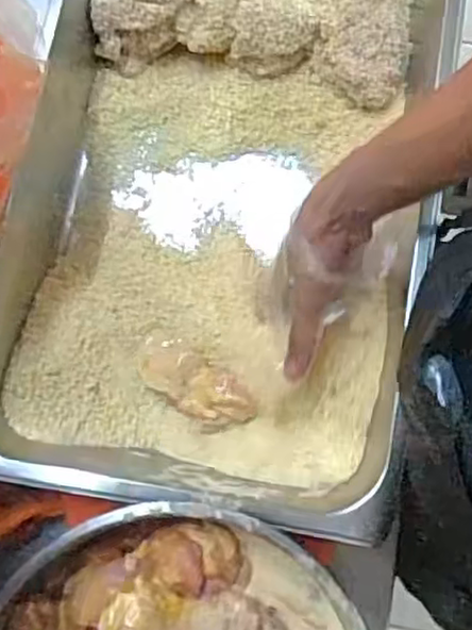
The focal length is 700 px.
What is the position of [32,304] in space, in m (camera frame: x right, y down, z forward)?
(-0.166, -0.010, 0.585)

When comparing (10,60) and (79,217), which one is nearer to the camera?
(10,60)

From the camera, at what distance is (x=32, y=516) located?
55.5cm

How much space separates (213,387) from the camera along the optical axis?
1.883ft

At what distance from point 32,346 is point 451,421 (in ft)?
1.117

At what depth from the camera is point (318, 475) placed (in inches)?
21.44

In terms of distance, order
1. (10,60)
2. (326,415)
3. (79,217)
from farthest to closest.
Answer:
(79,217) > (326,415) > (10,60)

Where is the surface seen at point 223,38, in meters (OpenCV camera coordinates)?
(-0.011, -0.239, 0.588)

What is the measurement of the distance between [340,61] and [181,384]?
12.00 inches

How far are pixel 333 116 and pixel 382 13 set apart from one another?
0.319ft

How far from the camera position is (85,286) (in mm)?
598

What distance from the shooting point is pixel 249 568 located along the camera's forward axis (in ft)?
1.678

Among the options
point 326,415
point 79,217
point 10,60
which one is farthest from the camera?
point 79,217

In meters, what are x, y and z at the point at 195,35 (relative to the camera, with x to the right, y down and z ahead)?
(-0.036, -0.244, 0.594)

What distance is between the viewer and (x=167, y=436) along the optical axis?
23.09 inches

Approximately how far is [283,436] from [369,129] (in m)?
0.273

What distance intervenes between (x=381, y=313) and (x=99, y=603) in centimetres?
28.2

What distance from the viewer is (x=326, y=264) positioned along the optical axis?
0.472 m

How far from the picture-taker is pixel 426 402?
397 mm

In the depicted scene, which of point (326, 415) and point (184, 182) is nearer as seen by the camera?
point (326, 415)

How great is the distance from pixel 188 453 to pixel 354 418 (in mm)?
138

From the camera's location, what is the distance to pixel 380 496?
493 mm

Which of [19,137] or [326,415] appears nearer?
[19,137]
